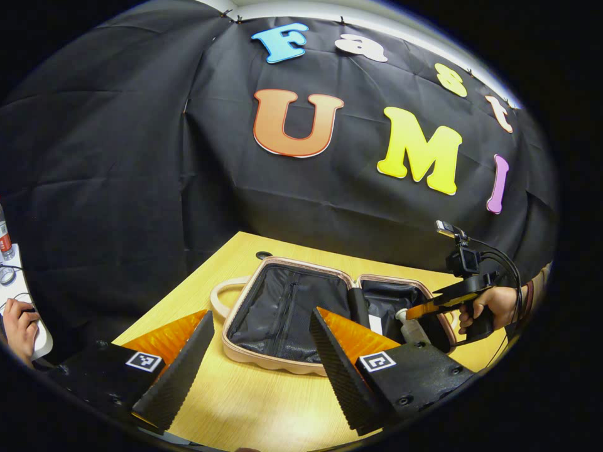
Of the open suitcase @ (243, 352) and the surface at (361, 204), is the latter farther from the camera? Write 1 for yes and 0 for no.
1
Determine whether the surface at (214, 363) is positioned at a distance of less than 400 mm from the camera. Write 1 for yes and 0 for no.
1
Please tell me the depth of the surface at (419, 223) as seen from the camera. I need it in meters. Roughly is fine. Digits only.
0.62
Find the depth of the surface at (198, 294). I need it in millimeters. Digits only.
342
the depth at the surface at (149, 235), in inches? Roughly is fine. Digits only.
20
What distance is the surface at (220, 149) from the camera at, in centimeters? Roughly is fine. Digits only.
56
